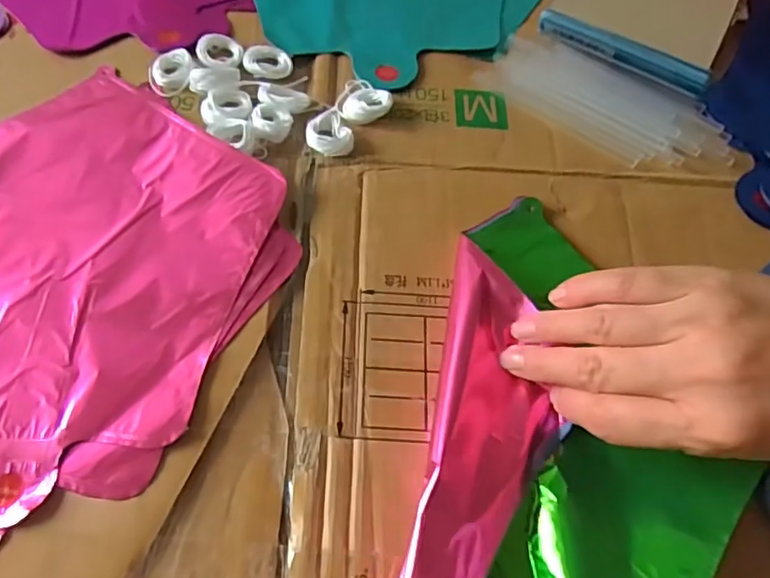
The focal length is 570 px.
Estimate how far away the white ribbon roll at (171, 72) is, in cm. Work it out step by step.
Edge pixels: (172, 50), (172, 96)
Real size ≈ 3.0 cm
Apparent size = 96 − 50 = 46 px
Distance = focal length × real size ÷ apparent size = 570 × 3.0 ÷ 46 = 37.2 cm
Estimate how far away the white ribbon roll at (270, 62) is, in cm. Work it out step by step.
Edge pixels: (242, 59), (293, 65)
Real size ≈ 3.4 cm
Apparent size = √((293 − 242)² + (65 − 59)²) = 51 px
Distance = focal length × real size ÷ apparent size = 570 × 3.4 ÷ 51 = 38.0 cm
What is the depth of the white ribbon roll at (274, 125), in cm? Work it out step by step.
Edge pixels: (250, 115), (290, 131)
Real size ≈ 2.7 cm
Apparent size = √((290 − 250)² + (131 − 115)²) = 43 px
Distance = focal length × real size ÷ apparent size = 570 × 2.7 ÷ 43 = 35.8 cm
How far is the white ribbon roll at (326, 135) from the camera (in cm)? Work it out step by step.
Edge pixels: (331, 107), (331, 157)
Real size ≈ 3.1 cm
Apparent size = 157 − 107 = 50 px
Distance = focal length × real size ÷ apparent size = 570 × 3.1 ÷ 50 = 35.3 cm
